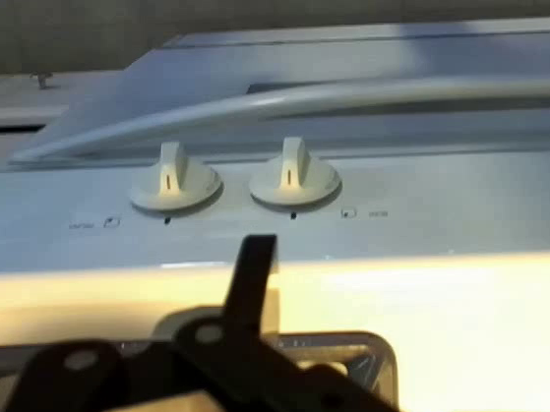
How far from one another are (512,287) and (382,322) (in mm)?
74

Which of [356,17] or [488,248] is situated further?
[356,17]

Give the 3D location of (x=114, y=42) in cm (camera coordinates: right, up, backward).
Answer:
(-25.1, 25.9, -115.4)

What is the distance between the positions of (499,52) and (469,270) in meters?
0.44

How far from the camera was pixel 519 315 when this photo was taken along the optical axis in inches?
15.42

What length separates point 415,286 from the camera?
15.36 inches

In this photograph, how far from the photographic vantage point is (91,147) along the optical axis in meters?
0.55

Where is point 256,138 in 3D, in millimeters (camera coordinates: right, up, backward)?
(-14, 53, -560)

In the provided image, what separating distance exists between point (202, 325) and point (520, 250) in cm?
30.5

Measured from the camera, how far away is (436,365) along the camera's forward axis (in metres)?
0.41

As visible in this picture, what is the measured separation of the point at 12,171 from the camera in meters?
0.54

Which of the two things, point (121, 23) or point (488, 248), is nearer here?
point (488, 248)

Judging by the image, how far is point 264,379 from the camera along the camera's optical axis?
10.1 cm

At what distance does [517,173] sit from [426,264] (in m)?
0.12

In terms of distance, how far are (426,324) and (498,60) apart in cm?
41.9

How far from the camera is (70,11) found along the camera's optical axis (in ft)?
3.75

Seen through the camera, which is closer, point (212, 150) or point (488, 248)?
point (488, 248)

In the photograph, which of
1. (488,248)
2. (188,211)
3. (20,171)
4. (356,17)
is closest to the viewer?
(488,248)

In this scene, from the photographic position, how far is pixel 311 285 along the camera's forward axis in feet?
1.30

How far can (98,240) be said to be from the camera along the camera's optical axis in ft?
1.43

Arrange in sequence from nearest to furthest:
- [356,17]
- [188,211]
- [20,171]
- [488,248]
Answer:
[488,248], [188,211], [20,171], [356,17]

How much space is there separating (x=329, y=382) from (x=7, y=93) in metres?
0.97

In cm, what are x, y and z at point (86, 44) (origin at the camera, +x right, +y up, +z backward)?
(-29.6, 25.6, -116.0)
